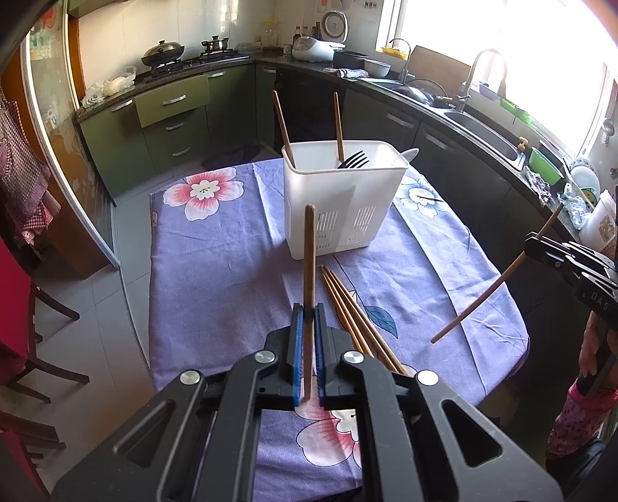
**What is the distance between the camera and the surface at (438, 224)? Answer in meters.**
Approx. 0.428 m

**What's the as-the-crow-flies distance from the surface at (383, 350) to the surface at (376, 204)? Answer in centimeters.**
Approx. 18.6 cm

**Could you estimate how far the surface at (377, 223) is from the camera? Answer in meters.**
Approx. 0.326 m

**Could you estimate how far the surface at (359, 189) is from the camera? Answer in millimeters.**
Approx. 257 mm

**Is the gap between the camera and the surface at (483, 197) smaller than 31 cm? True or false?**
False

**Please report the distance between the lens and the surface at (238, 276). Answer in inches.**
Approx. 12.7 in

